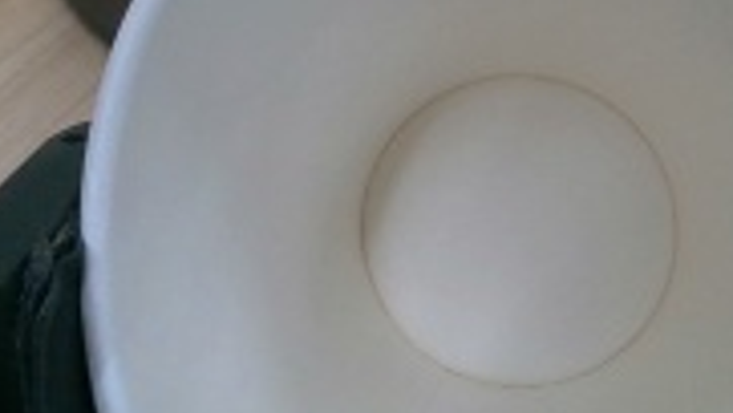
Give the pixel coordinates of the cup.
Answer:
(544,216)

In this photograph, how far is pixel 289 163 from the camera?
0.325ft

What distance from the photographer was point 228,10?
80 mm

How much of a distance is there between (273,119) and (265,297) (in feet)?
0.063

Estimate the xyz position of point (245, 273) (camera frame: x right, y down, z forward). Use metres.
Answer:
(-0.013, 0.007, 0.093)

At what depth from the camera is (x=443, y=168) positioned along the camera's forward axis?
0.413 ft

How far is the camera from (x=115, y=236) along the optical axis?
0.244ft

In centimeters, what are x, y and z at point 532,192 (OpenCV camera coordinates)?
(2.3, -0.2, 12.3)

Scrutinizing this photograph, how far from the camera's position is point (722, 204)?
0.102 meters

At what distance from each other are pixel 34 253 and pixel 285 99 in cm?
3.3

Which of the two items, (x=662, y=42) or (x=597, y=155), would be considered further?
(x=597, y=155)

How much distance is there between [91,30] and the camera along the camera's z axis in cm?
22.8

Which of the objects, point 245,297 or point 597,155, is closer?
point 245,297

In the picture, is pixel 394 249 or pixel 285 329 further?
pixel 394 249

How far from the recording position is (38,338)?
0.069m

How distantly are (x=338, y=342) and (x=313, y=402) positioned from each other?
0.042 ft

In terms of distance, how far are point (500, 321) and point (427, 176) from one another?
2.3 cm

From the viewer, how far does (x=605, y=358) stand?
119 mm
